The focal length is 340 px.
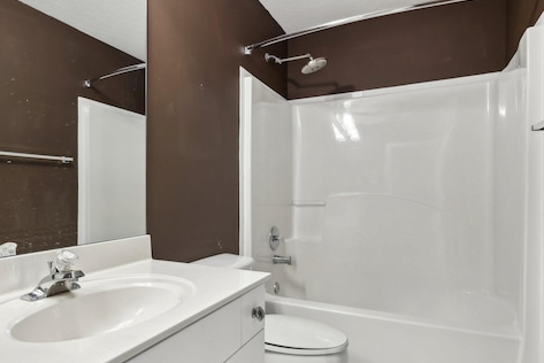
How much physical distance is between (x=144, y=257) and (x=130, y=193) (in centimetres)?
25

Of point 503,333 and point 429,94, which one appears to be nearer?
point 503,333

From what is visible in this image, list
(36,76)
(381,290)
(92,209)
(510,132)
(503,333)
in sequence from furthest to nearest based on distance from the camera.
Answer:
(381,290) → (510,132) → (503,333) → (92,209) → (36,76)

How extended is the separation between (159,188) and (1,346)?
871mm

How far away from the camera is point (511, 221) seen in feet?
6.32

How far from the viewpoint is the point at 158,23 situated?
4.47 feet

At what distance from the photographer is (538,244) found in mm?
1567

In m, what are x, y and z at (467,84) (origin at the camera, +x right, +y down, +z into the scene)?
(1.23, -0.61, 2.29)

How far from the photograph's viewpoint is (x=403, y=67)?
253cm

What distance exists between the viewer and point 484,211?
221cm

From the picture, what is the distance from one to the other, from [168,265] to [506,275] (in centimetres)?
188

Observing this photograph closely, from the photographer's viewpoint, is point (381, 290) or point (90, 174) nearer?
point (90, 174)

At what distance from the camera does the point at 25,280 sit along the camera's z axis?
2.70ft

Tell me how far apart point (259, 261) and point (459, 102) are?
1.63m

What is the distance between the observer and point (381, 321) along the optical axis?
172 cm

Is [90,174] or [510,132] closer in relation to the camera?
[90,174]

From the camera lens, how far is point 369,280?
238 cm

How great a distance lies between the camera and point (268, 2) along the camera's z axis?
7.55 ft

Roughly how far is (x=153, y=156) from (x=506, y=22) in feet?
7.69

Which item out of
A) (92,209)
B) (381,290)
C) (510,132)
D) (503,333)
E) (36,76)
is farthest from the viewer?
(381,290)

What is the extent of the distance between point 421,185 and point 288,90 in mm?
1249

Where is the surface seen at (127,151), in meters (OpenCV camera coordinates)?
(-0.53, -0.11, 1.19)

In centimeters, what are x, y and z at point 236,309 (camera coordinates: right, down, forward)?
(-10, 33, 87)
